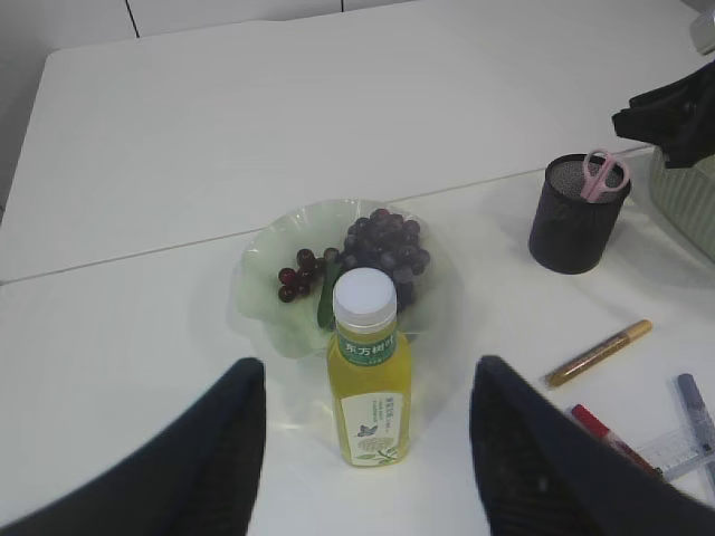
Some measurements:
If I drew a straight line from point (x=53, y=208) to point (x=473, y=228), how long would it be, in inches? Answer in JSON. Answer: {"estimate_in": 21.2}
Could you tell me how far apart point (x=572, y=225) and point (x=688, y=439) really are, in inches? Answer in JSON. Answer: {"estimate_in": 8.5}
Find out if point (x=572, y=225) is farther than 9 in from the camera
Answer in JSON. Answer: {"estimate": true}
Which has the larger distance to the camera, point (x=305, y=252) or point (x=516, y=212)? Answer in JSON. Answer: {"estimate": "point (x=516, y=212)"}
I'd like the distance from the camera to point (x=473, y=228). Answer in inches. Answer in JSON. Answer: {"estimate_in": 26.0}
